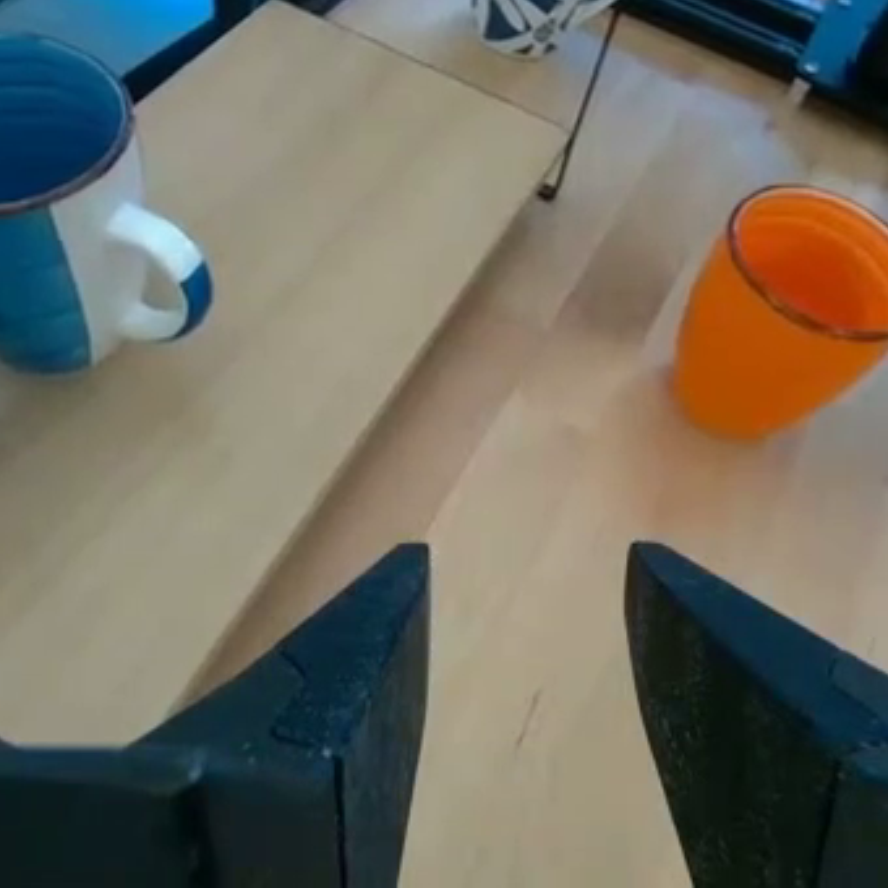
Quick check: is the wooden board located at 343,168 left or right of the hand in the frame?
(A) right
(B) left
=> (B) left
Gripper fingertips to the orange mug, straight line: more than 0.14 m?
(A) Yes
(B) No
=> (A) Yes
